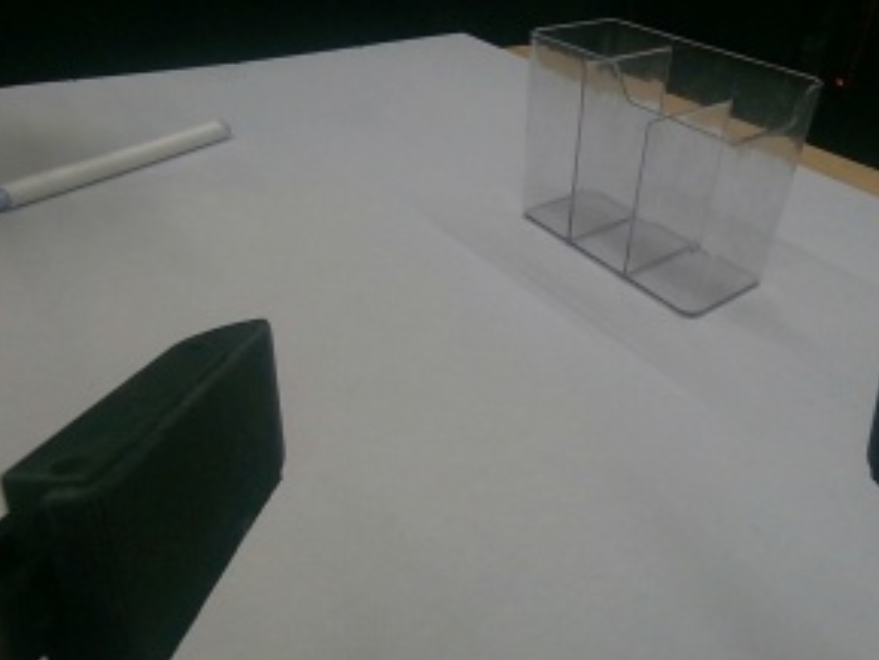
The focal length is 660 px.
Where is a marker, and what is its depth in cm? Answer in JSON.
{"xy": [62, 177], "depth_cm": 37.2}
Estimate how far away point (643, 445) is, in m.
0.239
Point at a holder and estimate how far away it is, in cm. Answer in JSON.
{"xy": [667, 120], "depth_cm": 27.4}
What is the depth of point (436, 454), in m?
0.230
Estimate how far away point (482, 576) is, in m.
0.192
